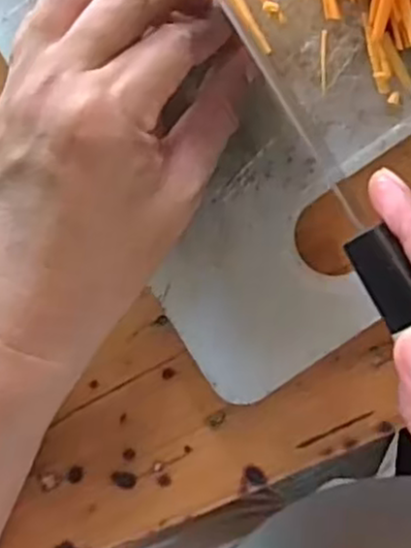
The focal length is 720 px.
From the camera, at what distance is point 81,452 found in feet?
1.084

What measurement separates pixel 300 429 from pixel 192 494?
0.053 metres

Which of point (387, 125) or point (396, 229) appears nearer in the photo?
point (396, 229)

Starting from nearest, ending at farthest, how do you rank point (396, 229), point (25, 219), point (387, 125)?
point (396, 229)
point (25, 219)
point (387, 125)

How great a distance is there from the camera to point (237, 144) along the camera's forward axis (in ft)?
0.976

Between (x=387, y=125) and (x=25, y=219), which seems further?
(x=387, y=125)

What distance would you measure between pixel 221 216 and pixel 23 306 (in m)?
0.086

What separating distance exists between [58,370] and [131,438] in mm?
69

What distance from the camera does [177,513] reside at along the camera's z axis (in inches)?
12.86

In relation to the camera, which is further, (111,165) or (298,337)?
(298,337)

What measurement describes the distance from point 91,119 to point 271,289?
0.354 feet

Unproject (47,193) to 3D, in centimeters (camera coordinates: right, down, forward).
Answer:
(-5.2, -2.7, 24.4)

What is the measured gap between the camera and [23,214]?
25.2 cm

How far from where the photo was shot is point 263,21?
11.31 inches

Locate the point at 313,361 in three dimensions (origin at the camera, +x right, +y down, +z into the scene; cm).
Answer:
(4.3, 3.3, 29.6)

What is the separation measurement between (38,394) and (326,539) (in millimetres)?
202

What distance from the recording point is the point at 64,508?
334 millimetres

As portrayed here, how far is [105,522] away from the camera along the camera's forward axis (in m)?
0.333

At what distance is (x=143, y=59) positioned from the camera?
24.2 cm

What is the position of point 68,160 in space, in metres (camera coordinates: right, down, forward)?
(-0.045, -0.037, 0.237)

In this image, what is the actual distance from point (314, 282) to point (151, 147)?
0.300 feet

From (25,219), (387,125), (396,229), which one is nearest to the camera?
(396,229)

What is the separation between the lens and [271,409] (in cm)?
31.5
